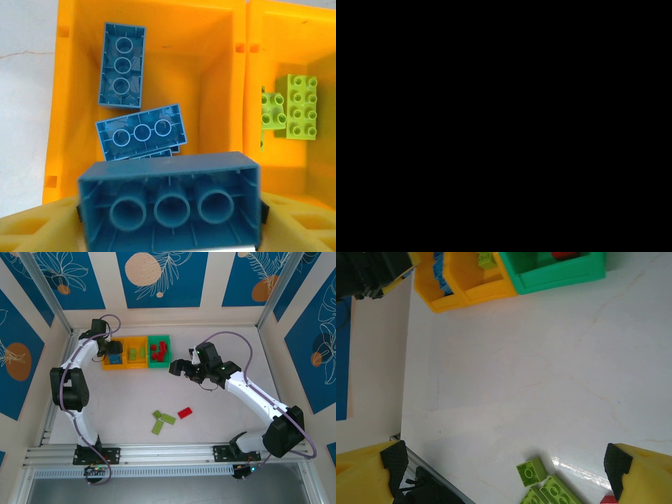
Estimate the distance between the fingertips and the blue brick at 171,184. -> 2.1 cm.
